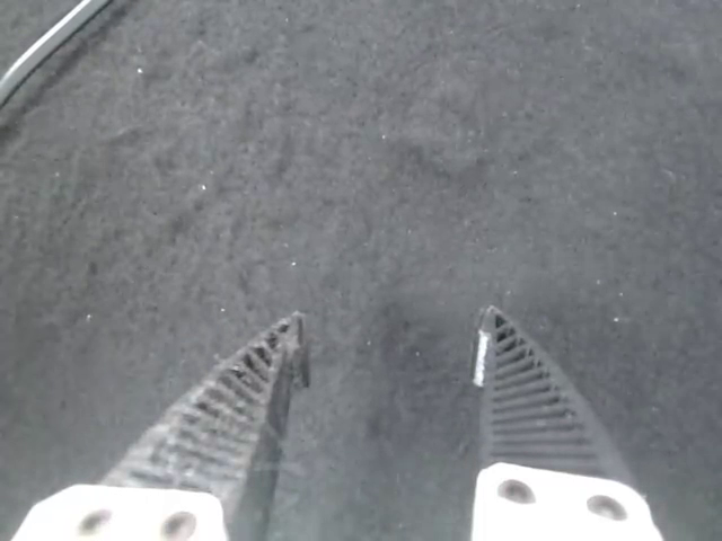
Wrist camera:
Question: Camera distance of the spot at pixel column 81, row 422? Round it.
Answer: 15 centimetres

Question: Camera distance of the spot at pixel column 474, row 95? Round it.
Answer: 16 centimetres

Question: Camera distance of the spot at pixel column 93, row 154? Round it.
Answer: 17 centimetres

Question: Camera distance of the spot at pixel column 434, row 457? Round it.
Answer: 14 centimetres

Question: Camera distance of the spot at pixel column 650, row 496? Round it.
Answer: 14 centimetres

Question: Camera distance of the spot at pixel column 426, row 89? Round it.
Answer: 16 centimetres

